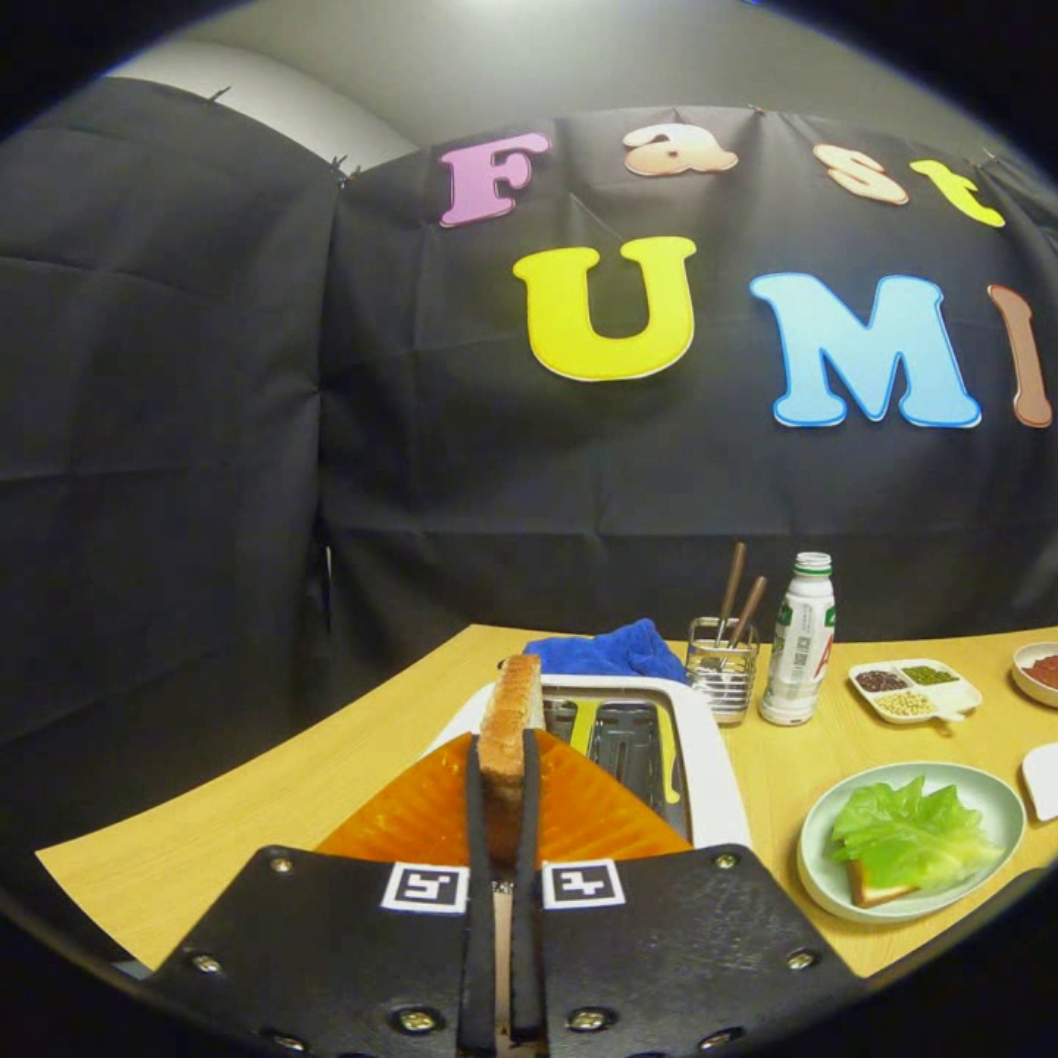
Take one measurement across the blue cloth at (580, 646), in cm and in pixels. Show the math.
Real span: about 16.5 cm
Opposite edges: (528, 644), (670, 651)
Span in pixels = sqrt((670 - 528)^2 + (651 - 644)^2) = 142 px
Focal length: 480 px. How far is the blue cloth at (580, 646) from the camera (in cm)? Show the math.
Distance = focal length * real span / span in pixels = 480 * 16.5 / 142 = 55.8 cm
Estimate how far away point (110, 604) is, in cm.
52.4
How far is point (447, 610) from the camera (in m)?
0.885
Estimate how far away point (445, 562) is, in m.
0.870
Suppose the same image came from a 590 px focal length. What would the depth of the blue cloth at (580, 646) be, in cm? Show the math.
Distance = focal length * real span / span in pixels = 590 * 16.5 / 142 = 68.6 cm
